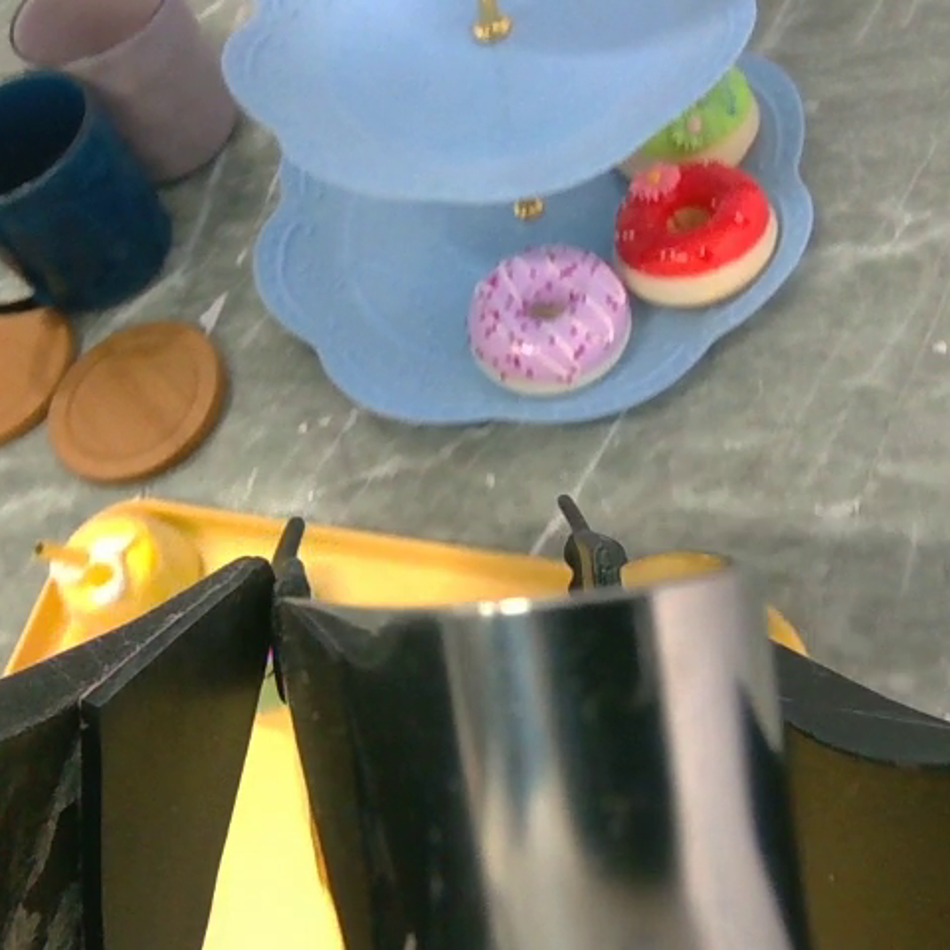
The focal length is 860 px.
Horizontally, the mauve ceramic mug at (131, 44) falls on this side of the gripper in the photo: left
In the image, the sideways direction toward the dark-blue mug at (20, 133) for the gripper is left.
